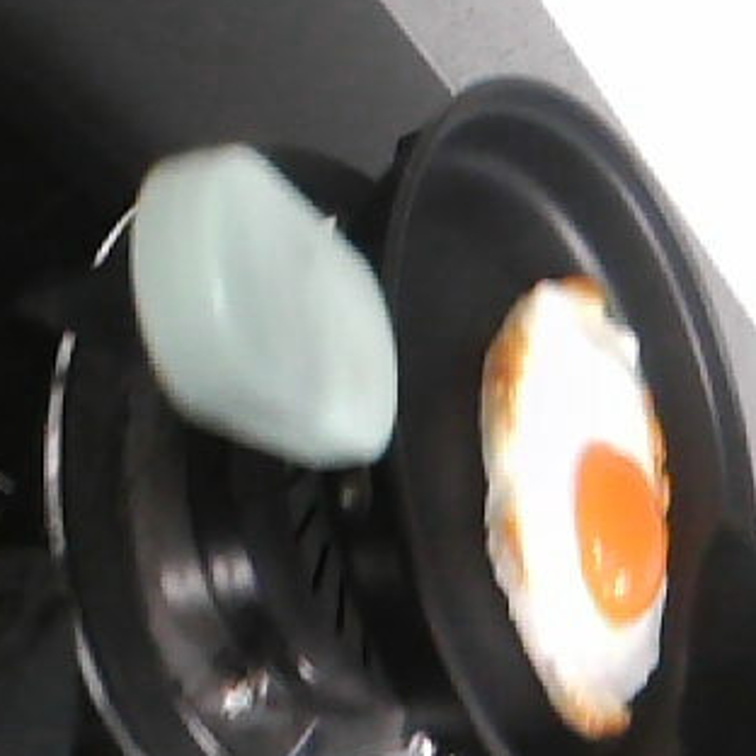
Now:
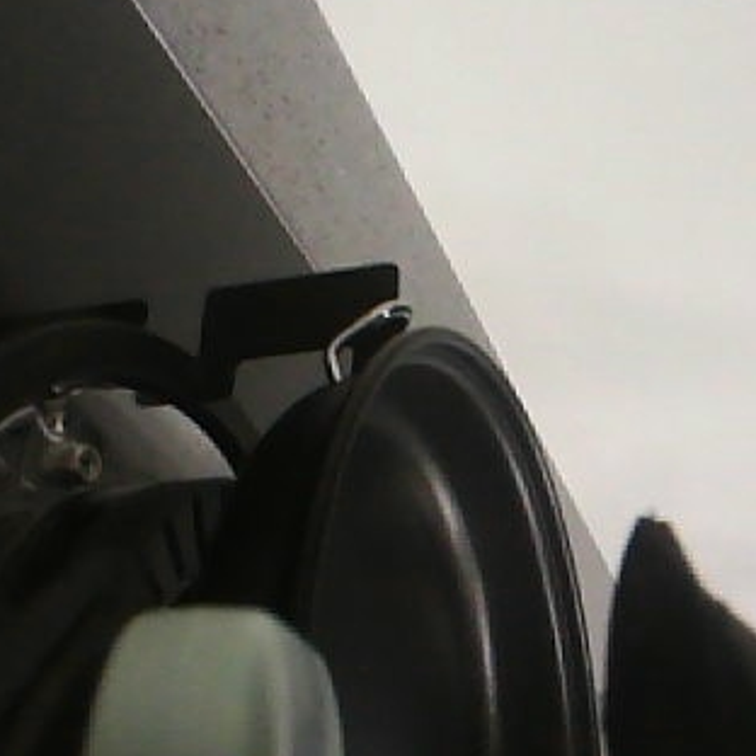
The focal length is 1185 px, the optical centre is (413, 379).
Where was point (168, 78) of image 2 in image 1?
out of view
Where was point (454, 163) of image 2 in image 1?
[641, 68]
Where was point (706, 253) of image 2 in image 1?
out of view
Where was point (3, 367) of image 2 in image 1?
hidden
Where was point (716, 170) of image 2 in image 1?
out of view
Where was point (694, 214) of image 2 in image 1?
out of view
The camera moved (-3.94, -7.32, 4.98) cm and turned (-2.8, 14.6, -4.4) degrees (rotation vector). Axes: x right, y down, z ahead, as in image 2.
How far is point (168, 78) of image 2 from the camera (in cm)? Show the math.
Match in image 1: out of view, so can't triangulate
Depth by eye ≈ 31.7 cm
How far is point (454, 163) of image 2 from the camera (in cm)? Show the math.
Match in image 1: (641, 68)
Lens distortion: small
Corrected for the turn = (641, 68) rotated by (2.8, -14.6, 4.4) degrees = (363, 18)
Parallax in y = 18 − 163 = -145 px
Pixels from centre = 18 − 379 = -361 px
Depth = (focal length × move down − pixels from centre × move ahead) ÷ parallax = (1185 × (-7.32) − (-361) × 4.98) ÷ (-145) = (-8674.2 − (-1797.78)) ÷ (-145) = -6876.42 ÷ (-145) = 47.4 cm
